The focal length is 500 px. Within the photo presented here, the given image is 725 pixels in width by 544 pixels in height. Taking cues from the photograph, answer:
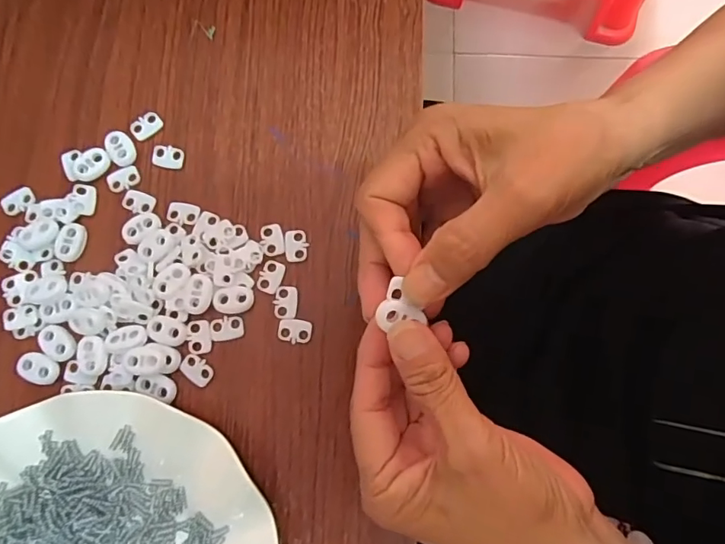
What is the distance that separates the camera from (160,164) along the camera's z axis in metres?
0.300

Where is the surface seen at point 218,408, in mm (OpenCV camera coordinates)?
(-79, 76, 274)

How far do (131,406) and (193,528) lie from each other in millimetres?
70

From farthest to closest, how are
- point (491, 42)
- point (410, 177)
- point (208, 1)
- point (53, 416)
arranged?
point (491, 42) → point (208, 1) → point (53, 416) → point (410, 177)

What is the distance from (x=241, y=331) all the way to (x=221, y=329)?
11 mm

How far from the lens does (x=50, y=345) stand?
27.7 cm

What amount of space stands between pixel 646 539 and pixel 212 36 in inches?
14.25

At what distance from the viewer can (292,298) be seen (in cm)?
28.4

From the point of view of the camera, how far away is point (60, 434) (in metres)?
0.256

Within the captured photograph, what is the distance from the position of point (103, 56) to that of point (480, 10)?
776 millimetres

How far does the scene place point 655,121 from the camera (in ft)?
0.706

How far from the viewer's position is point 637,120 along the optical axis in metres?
0.214

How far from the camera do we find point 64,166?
29.7 cm

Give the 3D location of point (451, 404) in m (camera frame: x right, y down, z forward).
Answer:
(0.035, 0.052, 0.194)

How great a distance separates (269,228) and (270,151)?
0.049 meters

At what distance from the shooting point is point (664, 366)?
37.2cm

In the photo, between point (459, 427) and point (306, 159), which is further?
point (306, 159)

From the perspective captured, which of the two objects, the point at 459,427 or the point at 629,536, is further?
the point at 629,536

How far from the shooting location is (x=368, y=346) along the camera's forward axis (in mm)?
214

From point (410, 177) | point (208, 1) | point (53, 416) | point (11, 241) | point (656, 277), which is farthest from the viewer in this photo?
point (656, 277)

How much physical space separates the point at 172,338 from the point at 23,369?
8.2 cm

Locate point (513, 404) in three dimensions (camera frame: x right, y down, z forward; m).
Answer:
(0.120, 0.105, 0.392)

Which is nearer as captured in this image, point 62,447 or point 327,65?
point 62,447
